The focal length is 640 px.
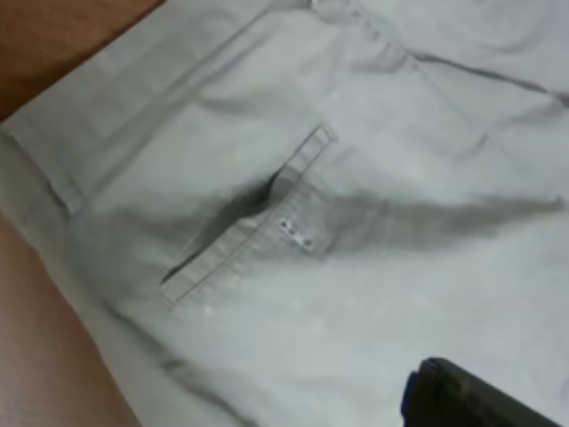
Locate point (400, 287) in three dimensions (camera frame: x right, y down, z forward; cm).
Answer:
(6.4, 4.2, 39.7)

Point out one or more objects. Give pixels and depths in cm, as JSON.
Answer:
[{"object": "shorts", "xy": [409, 206], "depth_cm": 40.1}]

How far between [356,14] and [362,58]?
0.026m

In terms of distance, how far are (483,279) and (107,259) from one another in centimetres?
23.6

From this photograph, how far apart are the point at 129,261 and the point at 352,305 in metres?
0.133

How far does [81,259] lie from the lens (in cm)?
30.5

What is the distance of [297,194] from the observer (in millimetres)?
363

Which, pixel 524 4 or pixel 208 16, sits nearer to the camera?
pixel 208 16

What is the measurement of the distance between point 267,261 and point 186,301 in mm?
50

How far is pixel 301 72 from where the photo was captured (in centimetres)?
36.6

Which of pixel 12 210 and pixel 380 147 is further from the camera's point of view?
pixel 380 147

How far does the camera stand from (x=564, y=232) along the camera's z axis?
0.459 metres

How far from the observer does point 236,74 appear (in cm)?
34.6

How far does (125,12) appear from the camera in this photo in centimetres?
31.6

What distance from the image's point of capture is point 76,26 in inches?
11.93

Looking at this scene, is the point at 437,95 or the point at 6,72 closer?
the point at 6,72

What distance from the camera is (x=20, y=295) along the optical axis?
291 mm

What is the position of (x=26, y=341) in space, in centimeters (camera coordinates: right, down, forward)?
(-12.2, 6.1, 29.2)
